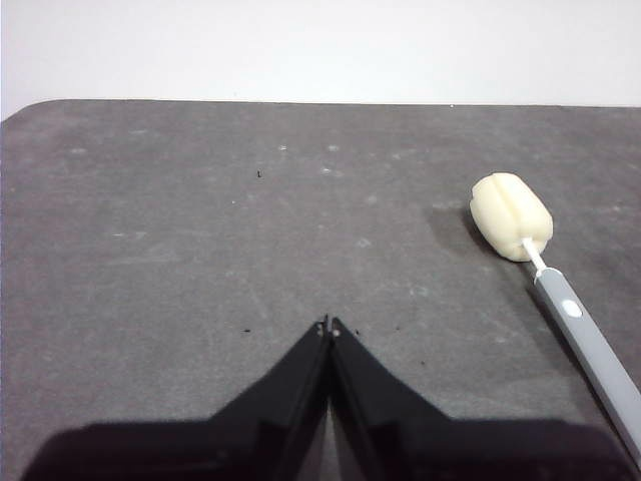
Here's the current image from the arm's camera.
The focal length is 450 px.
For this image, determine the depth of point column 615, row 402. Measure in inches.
Approx. 9.8 inches.
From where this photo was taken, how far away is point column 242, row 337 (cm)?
Approx. 29.2 centimeters.
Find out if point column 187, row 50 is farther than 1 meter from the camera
No.
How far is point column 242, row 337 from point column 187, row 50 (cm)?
Approx. 53.5 centimeters.
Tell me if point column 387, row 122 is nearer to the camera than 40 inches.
Yes.
